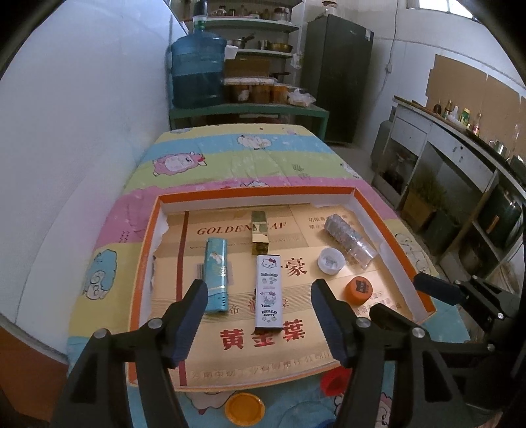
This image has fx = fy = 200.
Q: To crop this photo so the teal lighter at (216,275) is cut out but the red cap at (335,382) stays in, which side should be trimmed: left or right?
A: Left.
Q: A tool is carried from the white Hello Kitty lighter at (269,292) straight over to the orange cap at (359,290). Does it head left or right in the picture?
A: Right.
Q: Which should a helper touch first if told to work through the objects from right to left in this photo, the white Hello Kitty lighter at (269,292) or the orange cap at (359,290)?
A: The orange cap.
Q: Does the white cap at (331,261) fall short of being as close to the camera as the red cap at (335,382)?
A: Yes.
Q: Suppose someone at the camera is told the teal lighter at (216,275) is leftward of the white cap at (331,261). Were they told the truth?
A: Yes.
